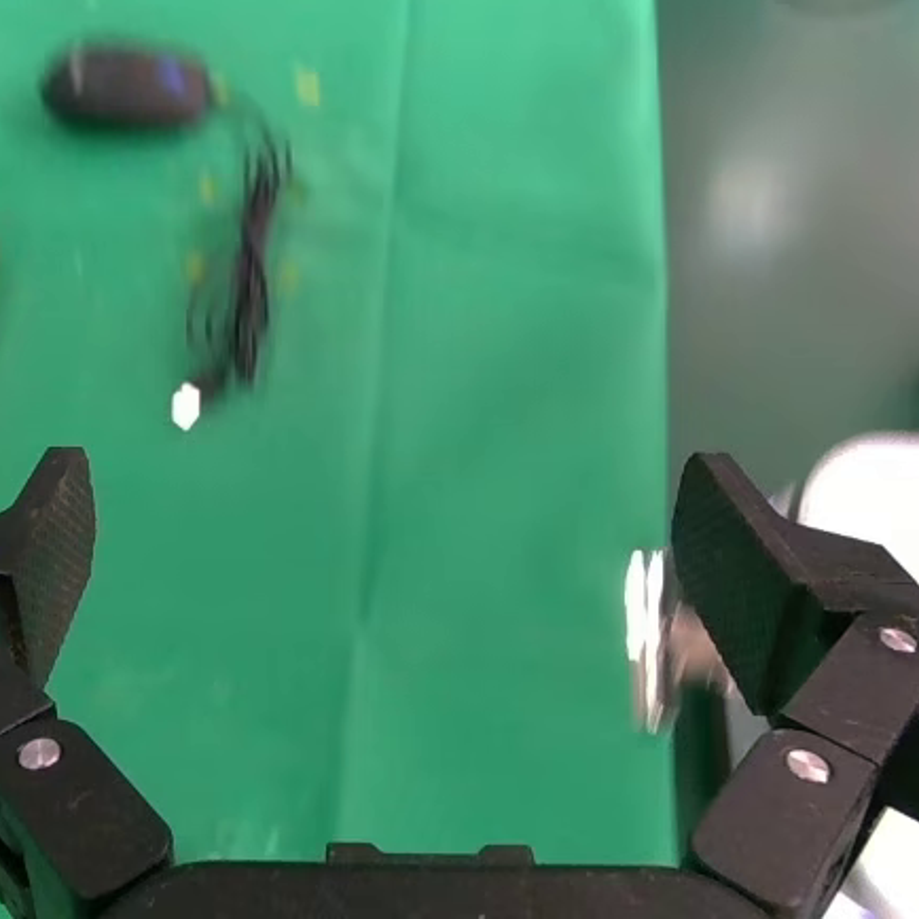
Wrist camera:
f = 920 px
Prompt: how long the mouse at [121, 85] is (millimeters)?
Response: 106

Prompt: For a two-finger grasp, how wide is the mouse at [121, 85] (millimeters)?
Response: 55

Prompt: How far does the mouse at [121, 85] lie from the point of view of this shot (millimeters)?
Response: 579

